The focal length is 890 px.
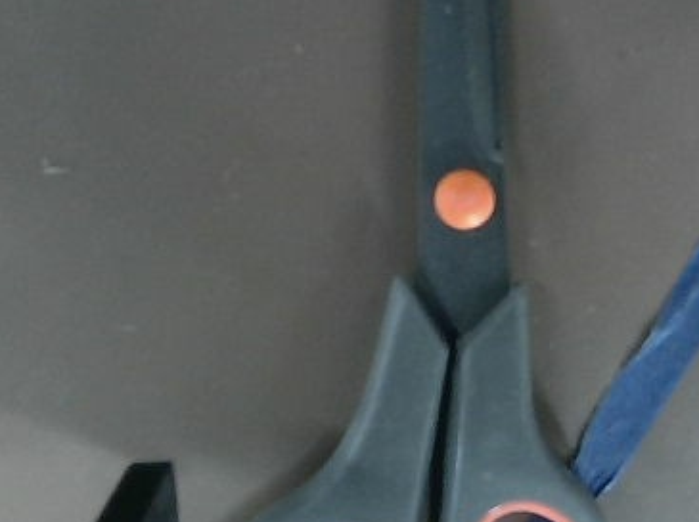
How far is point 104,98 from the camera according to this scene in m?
0.158

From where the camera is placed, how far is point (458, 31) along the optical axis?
15.2 cm

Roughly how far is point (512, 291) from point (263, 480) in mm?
60

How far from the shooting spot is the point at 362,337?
165 millimetres

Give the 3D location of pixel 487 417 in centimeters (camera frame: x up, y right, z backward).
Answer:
(-2.8, 2.5, -16.0)

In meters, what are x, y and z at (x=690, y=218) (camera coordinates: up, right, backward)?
(0.008, 0.062, -0.160)

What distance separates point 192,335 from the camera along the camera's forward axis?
0.165m

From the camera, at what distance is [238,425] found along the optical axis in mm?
168

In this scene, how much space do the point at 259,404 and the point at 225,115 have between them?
0.054 m

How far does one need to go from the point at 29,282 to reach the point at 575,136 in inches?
4.04

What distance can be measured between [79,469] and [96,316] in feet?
0.099

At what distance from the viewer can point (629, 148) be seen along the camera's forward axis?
0.158 m

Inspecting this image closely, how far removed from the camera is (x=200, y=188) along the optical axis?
0.160 meters

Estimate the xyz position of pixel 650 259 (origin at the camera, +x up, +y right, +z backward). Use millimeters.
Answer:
(0, 55, -161)

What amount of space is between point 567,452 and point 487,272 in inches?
1.62

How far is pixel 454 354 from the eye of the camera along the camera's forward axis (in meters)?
0.163

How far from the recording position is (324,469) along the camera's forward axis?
0.548ft
